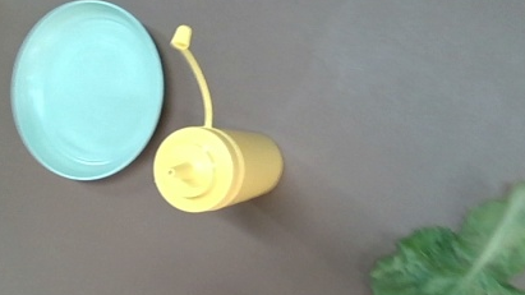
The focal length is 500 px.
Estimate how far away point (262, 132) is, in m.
0.496
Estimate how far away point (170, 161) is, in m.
0.349
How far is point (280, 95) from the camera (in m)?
0.487
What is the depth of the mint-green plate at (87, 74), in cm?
55.3
